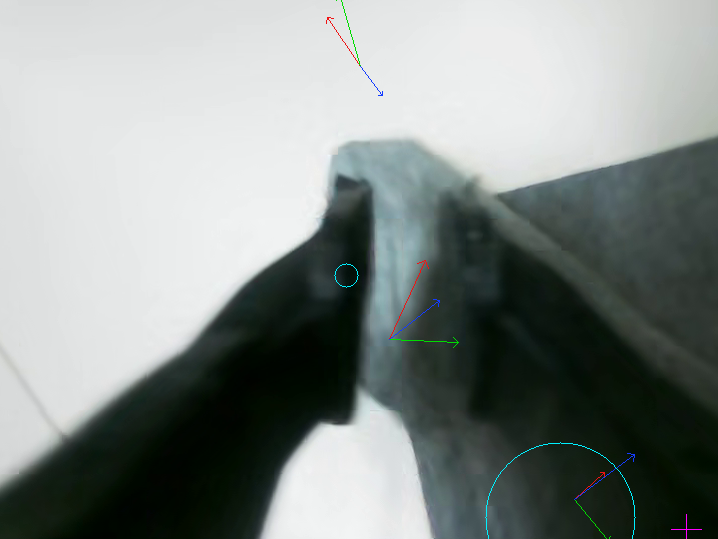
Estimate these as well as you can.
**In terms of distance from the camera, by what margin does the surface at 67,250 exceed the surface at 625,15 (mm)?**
44 mm

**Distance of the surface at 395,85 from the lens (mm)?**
212 mm

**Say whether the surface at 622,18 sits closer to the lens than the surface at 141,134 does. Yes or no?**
yes

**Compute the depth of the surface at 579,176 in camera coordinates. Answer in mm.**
182 mm

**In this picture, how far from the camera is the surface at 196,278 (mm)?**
216 mm

